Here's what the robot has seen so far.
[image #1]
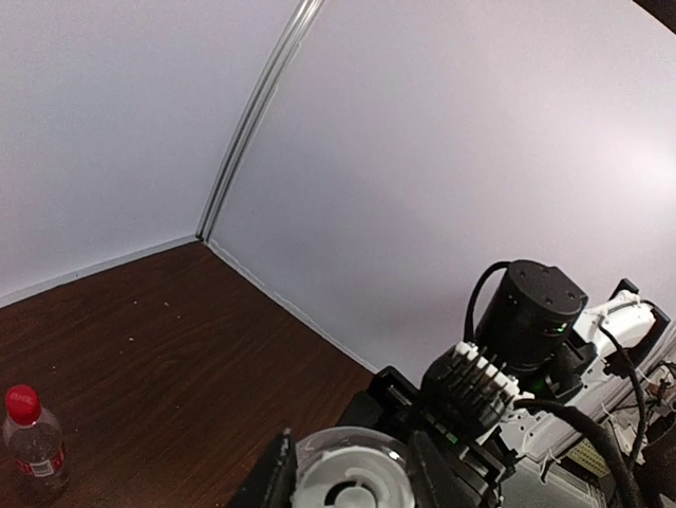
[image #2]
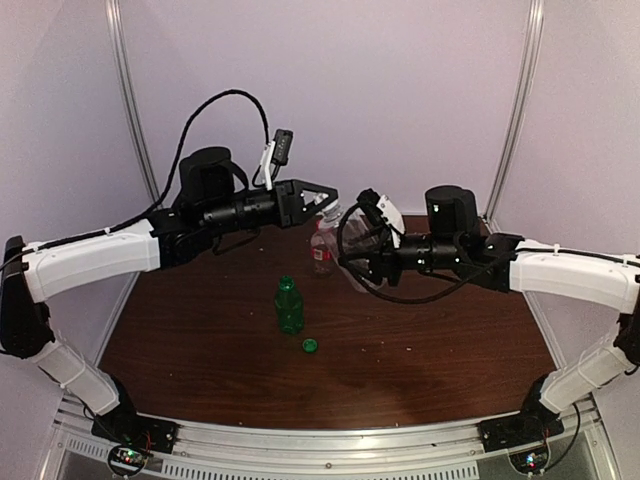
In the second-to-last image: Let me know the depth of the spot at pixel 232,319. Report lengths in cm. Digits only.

64.1

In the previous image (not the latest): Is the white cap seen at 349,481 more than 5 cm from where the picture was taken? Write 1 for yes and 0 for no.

1

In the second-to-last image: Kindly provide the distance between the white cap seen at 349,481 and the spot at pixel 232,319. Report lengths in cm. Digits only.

60.5

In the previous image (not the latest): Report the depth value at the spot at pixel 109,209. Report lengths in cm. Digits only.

52.8

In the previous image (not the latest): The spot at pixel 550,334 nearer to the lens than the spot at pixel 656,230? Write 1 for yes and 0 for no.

1

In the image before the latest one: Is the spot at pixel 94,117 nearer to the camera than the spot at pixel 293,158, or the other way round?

spot at pixel 94,117

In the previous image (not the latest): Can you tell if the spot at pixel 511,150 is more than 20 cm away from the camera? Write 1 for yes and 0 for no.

1

